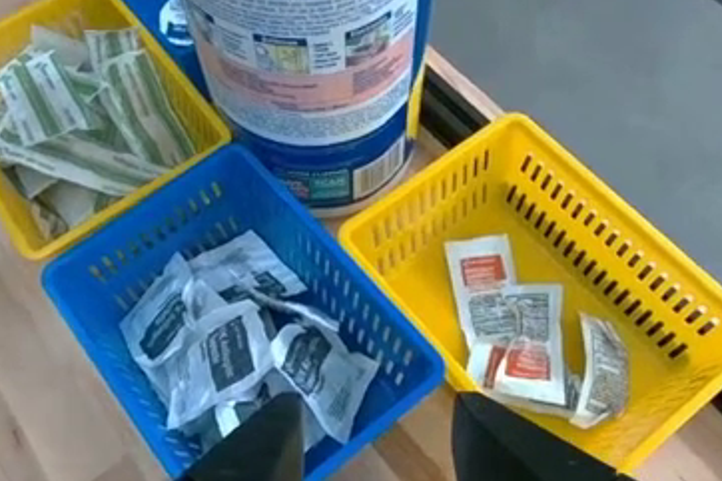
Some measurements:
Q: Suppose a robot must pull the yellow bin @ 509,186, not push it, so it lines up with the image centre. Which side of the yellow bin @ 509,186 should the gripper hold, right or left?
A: left
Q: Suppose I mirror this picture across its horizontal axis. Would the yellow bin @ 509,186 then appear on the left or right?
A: right
